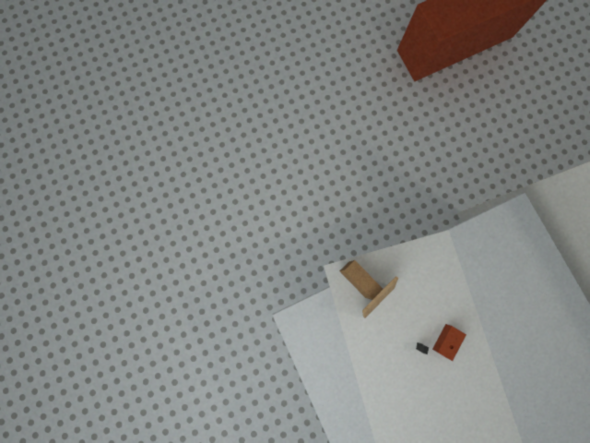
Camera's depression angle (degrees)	81°
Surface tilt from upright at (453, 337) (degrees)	89°
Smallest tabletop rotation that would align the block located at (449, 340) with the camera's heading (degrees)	31°
